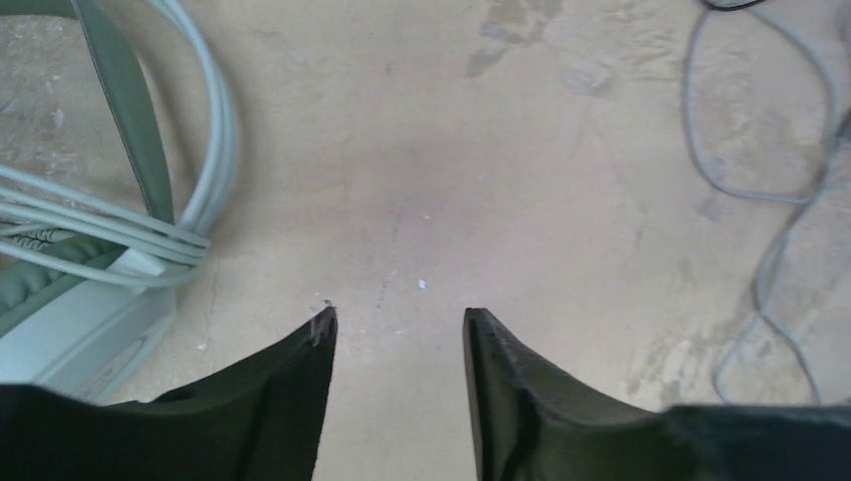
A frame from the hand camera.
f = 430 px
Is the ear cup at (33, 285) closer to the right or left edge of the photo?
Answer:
left
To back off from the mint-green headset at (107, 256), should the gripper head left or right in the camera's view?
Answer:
right
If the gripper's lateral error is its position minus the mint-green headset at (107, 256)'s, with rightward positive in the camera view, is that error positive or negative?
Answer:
positive
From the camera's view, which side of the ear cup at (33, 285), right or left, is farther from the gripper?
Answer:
left
